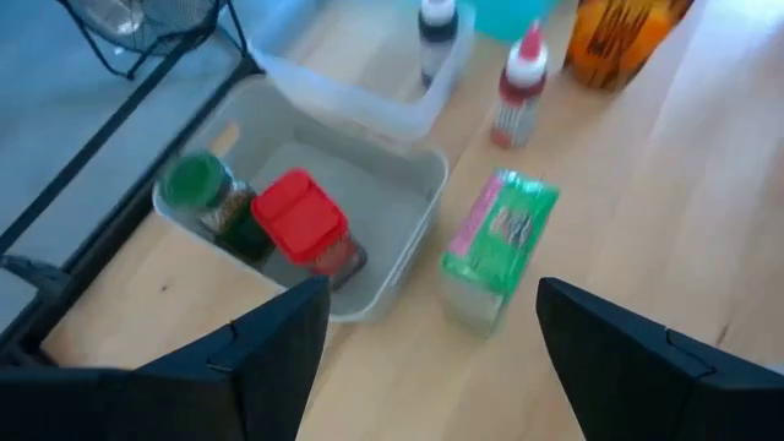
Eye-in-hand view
> gripper needs to close in on the red-capped bottle located at 523,75 — up or down in the frame?
up
> Out of the red-lidded jar located at 303,221 and the green-lidded jar located at 202,190, which is farther from where the gripper's fingertips are?
the green-lidded jar
> Would you say the red-capped bottle located at 523,75 sits to the left of the gripper?
no
